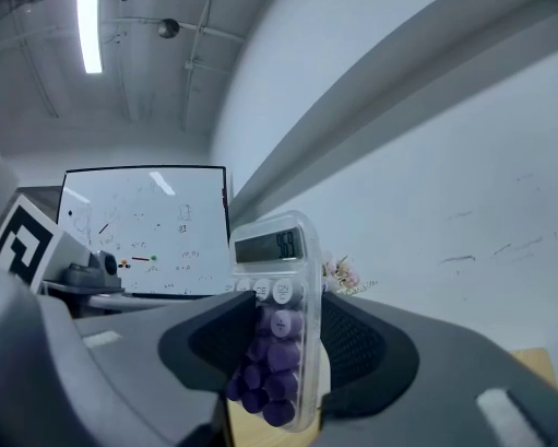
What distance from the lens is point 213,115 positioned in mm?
1999

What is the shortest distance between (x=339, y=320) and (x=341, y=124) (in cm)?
58.7

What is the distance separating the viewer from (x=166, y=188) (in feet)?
2.929

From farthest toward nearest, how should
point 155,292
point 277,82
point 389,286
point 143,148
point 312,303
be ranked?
point 143,148 → point 155,292 → point 277,82 → point 389,286 → point 312,303

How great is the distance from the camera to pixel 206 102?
175.3 cm

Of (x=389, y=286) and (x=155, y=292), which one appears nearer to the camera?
(x=389, y=286)

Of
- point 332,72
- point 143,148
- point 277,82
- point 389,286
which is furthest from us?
point 143,148

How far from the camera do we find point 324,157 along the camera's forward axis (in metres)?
0.575

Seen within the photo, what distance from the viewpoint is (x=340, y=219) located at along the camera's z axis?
1.771 ft

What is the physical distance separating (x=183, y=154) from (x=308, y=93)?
2395 mm

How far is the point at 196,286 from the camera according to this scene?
2.802 ft

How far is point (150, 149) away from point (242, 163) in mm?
2108

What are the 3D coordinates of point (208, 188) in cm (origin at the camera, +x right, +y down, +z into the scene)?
(-45.5, -21.8, 99.7)

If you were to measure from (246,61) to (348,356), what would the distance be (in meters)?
1.589

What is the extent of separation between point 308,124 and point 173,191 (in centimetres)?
86.9

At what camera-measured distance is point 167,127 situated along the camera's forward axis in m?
2.094

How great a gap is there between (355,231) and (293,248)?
0.448 metres

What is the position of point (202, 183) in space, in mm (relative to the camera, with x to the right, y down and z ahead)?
(-492, -253, 990)

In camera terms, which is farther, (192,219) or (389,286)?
(192,219)

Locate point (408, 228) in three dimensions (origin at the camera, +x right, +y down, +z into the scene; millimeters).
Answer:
(326, 19, 346)

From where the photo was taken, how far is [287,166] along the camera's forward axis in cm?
74.1

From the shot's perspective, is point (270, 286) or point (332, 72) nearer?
point (270, 286)

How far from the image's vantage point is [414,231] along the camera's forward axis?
33.5cm
